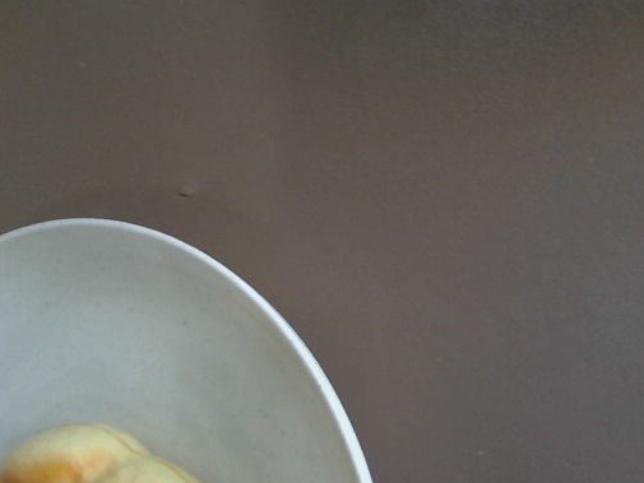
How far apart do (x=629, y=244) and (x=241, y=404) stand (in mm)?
120

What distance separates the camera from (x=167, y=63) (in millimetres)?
201

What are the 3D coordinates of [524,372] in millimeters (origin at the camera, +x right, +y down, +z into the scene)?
(58, 38, 168)

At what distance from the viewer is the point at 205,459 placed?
0.178 m

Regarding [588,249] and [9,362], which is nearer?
[588,249]

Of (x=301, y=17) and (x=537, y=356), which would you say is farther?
(x=301, y=17)

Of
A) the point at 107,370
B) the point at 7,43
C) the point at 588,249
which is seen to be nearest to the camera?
the point at 588,249

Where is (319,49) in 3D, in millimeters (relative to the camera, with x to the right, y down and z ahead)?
(-1, -61, 188)

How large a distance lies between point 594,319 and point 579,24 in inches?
3.32

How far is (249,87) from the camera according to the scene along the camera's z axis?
7.60 inches

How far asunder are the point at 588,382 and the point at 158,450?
13.0 cm

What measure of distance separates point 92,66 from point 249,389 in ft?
0.408

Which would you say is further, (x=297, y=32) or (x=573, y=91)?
(x=297, y=32)

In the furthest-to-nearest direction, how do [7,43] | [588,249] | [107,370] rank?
[7,43]
[107,370]
[588,249]

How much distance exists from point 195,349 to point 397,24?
117 mm

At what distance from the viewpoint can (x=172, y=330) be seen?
7.17 inches

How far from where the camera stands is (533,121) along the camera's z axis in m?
0.172

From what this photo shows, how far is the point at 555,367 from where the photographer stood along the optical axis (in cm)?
16.6

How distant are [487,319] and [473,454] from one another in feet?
0.130

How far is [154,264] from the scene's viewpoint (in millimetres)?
178

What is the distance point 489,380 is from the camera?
17.0cm

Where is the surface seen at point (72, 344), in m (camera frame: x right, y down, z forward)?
(-0.081, 0.034, 0.192)

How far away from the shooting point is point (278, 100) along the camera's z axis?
0.190 meters
